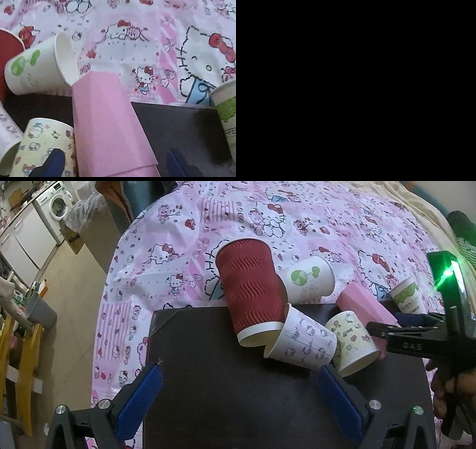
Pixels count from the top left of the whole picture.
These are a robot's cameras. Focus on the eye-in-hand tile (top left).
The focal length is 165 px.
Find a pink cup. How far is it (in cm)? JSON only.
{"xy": [114, 144], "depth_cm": 11.7}
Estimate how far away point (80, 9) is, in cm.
27.9
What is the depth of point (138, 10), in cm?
25.1
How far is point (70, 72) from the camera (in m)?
0.20
